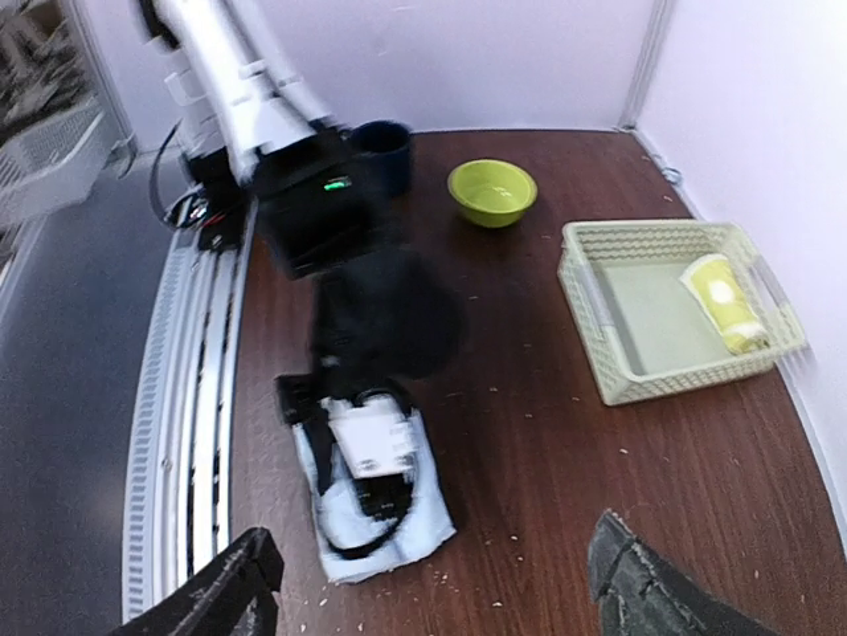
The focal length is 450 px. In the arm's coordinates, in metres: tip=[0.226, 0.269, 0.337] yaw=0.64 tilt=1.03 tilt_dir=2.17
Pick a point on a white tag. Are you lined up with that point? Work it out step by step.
White tag: pixel (372, 433)
Going straight down, the gripper lands at: (413, 585)
Error right in the picture: about -0.031 m
Error up in the picture: about 0.099 m
Picture right, in the arm's axes = (cos(yaw), sin(yaw)) = (cos(0.64), sin(0.64)) = (0.802, 0.597)
Picture up, in the arm's axes = (-sin(yaw), cos(yaw)) = (-0.597, 0.802)
Move = error right * picture right + error up * picture up = -0.031 * (0.802, 0.597) + 0.099 * (-0.597, 0.802) = (-0.084, 0.061) m
Goal = tip + move = (0.226, 0.269) + (-0.084, 0.061) = (0.142, 0.330) m
Distance to move = sqrt((-0.084)^2 + 0.061^2) = 0.104 m
Lined up (within 0.02 m)? 0.104 >= 0.02, so no
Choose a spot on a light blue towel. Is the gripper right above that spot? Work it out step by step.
Light blue towel: pixel (425, 529)
Going straight down, the gripper lands at: (413, 585)
Error right in the picture: about 0.010 m
Error up in the picture: about 0.052 m
Picture right, in the arm's axes = (cos(yaw), sin(yaw)) = (cos(0.64), sin(0.64)) = (0.802, 0.597)
Picture up, in the arm's axes = (-sin(yaw), cos(yaw)) = (-0.597, 0.802)
Move = error right * picture right + error up * picture up = 0.010 * (0.802, 0.597) + 0.052 * (-0.597, 0.802) = (-0.023, 0.048) m
Goal = tip + move = (0.226, 0.269) + (-0.023, 0.048) = (0.203, 0.317) m
Distance to move = sqrt((-0.023)^2 + 0.048^2) = 0.053 m
Lined up (within 0.02 m)? 0.053 >= 0.02, so no
